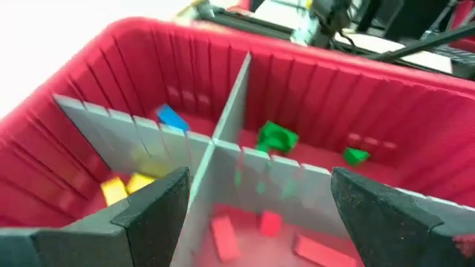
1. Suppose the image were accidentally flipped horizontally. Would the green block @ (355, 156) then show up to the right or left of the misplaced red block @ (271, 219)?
left
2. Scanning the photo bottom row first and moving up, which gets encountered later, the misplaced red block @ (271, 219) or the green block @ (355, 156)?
the green block
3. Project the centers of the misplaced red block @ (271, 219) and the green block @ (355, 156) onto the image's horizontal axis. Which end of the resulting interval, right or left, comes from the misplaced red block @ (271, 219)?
left
